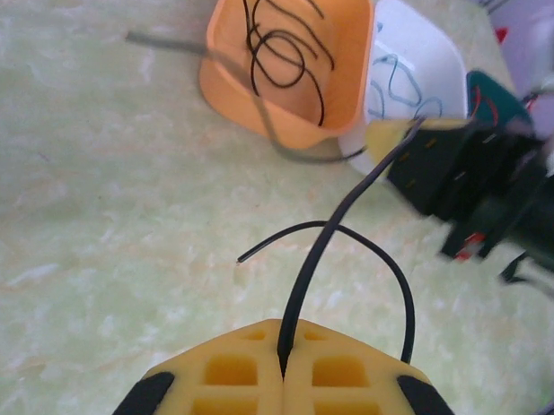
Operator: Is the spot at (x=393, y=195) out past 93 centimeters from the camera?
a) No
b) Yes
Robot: a
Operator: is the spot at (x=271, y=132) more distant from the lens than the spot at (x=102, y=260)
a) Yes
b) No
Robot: a
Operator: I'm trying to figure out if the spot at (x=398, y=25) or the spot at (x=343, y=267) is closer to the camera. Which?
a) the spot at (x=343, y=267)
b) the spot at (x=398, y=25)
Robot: a
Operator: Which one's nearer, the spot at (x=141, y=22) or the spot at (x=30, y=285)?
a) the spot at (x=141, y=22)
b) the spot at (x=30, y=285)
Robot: b
